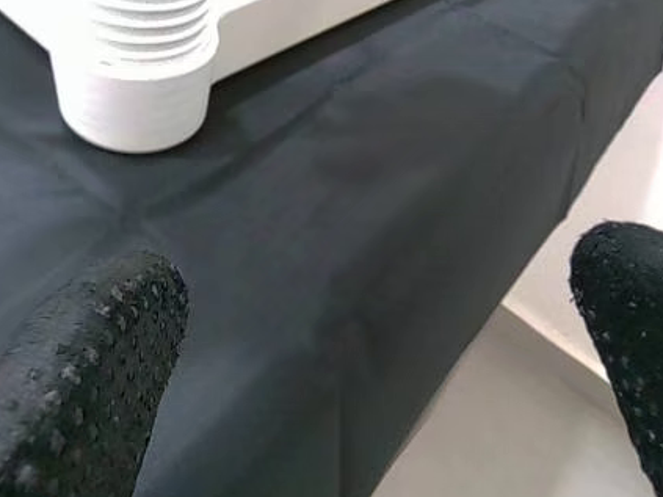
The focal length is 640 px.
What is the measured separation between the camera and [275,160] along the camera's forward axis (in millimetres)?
222

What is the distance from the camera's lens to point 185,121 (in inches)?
8.26

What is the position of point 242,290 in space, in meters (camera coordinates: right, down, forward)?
(-0.026, 0.012, 0.186)

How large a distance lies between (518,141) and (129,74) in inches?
6.54

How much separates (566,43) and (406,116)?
0.13 metres

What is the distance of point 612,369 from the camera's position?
92mm

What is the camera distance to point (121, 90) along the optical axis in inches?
7.56

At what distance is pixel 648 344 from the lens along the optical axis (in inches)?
3.19

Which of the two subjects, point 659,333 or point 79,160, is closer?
point 659,333

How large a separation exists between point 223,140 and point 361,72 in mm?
77

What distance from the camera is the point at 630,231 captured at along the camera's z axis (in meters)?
0.09

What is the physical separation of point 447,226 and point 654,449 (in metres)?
0.16

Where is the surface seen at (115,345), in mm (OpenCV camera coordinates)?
(-25, 11, 75)

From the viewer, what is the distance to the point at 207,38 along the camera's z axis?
20.4 centimetres

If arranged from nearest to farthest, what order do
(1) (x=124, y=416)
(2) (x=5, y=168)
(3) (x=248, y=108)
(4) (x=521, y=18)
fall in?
(1) (x=124, y=416) → (2) (x=5, y=168) → (3) (x=248, y=108) → (4) (x=521, y=18)

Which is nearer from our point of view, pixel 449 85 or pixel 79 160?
pixel 79 160

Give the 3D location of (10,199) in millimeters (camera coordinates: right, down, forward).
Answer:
(-94, -14, 187)

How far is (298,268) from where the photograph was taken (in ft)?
0.64

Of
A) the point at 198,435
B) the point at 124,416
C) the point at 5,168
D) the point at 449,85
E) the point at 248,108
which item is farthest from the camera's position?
the point at 449,85

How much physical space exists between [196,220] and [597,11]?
29.6 centimetres

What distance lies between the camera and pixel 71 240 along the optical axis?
183 millimetres

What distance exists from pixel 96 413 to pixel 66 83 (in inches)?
6.15
